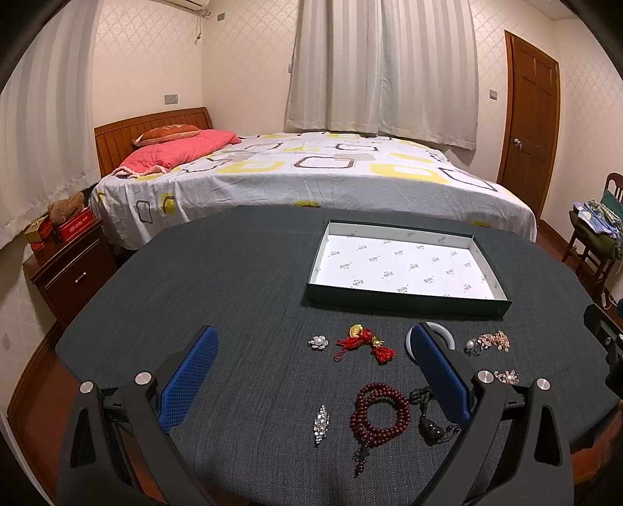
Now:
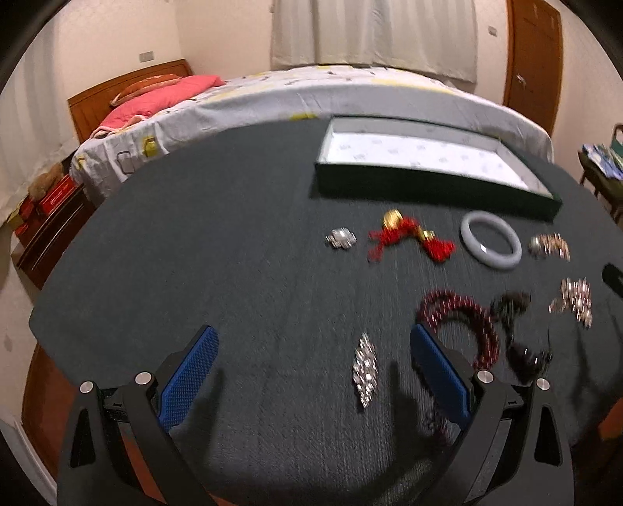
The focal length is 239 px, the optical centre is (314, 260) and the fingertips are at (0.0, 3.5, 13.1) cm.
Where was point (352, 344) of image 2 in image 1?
[316, 410]
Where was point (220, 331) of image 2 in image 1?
[237, 393]
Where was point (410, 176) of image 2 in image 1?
[375, 297]
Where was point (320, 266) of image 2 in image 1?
[303, 359]
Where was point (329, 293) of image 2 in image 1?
[306, 378]
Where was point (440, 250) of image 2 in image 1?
[384, 356]
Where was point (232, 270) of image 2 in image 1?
[244, 353]
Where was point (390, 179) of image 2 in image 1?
[360, 298]
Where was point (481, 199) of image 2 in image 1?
[433, 309]
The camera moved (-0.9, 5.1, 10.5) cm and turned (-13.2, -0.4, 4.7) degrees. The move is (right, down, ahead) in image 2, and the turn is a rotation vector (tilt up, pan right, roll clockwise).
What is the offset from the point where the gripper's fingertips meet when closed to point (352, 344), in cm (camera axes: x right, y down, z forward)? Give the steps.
Same point in image 1: (316, 410)
Lens distortion: large, but it mostly cancels out here
With the camera's turn undone = (316, 410) rotated by (13.2, 0.4, -4.7) degrees = (326, 341)
Disparity in x = 326 − 352 = -26 px
Pixels from centre = 326 − 314 = 12 px
Depth = (focal length × move right − pixels from centre × move ahead) ÷ disparity = (239 × (-0.9) − 12 × 10.5) ÷ (-26) = (-215.1 − 126) ÷ (-26) = -341.1 ÷ (-26) = 13.1 cm
Right of the camera ≈ 2.2 cm
Down from the camera ≈ 4.8 cm
Offset = (right, down, depth) − fingertips = (2.2, 4.8, 13.1) − (0.0, 3.5, 13.1) = (2.2, 1.3, 0.0) cm
Between the fingers? maybe
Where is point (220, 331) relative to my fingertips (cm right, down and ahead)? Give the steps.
Same point in image 1: (237, 393)
Lens distortion: too large to triangulate
Depth ≈ 14.8 cm
Right of the camera ≈ -6.3 cm
Down from the camera ≈ 4.8 cm
Offset = (right, down, depth) − fingertips = (-6.3, 4.8, 14.8) − (0.0, 3.5, 13.1) = (-6.3, 1.3, 1.7) cm
Between the fingers? no
